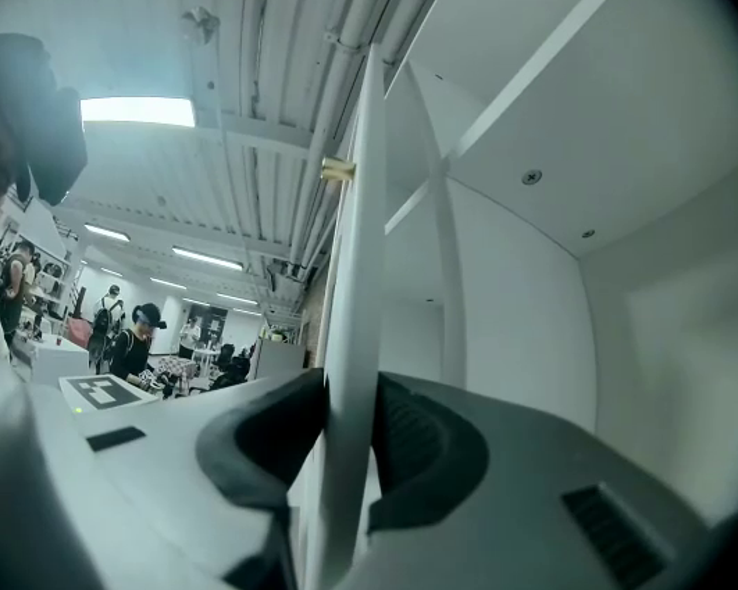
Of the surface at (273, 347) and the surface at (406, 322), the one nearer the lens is the surface at (406, 322).
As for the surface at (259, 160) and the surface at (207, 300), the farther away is the surface at (207, 300).
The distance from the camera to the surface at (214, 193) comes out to 175 cm.
